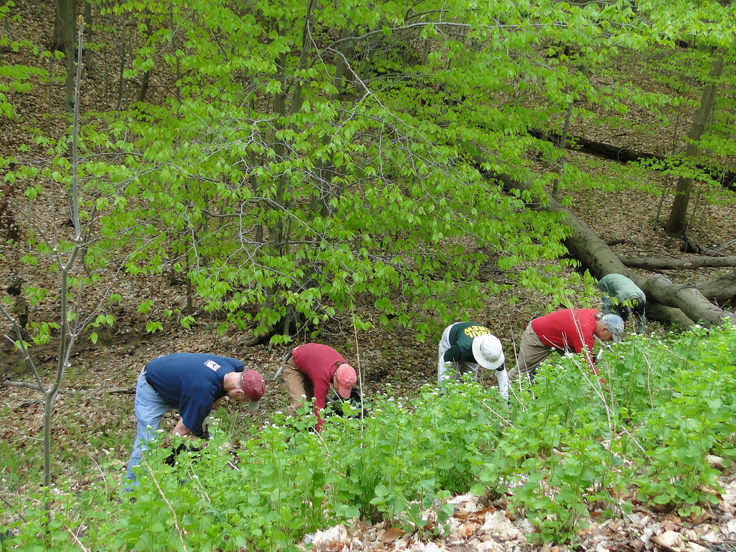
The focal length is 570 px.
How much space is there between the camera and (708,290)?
27.0 feet

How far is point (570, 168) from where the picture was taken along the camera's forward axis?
7.70 meters

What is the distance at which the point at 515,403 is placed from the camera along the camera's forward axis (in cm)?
414

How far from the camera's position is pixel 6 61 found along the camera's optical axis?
14.7m

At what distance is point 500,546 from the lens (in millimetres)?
2571

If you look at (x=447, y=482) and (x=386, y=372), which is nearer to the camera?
(x=447, y=482)

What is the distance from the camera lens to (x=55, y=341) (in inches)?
375

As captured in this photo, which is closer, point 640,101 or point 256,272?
point 256,272

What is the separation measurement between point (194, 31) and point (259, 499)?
6198 mm

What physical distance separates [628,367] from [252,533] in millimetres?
2958

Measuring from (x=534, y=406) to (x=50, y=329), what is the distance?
8943 mm

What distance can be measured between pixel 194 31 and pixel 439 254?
160 inches

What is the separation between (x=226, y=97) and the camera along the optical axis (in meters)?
6.53

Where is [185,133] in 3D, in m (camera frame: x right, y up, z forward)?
(-2.13, 1.66, 6.68)

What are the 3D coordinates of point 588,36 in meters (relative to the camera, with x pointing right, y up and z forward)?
(2.24, 2.44, 5.77)

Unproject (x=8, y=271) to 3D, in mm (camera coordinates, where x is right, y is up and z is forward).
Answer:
(-6651, 89, 10666)

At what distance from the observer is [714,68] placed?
11805 mm

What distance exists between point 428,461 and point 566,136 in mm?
10714

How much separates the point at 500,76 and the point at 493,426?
14.9 feet

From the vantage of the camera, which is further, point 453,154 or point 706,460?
point 453,154

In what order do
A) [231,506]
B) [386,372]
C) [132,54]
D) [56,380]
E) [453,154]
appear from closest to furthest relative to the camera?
[231,506], [56,380], [453,154], [386,372], [132,54]

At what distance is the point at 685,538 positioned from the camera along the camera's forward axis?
7.88 ft

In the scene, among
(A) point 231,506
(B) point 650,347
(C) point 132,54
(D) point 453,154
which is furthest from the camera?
(C) point 132,54
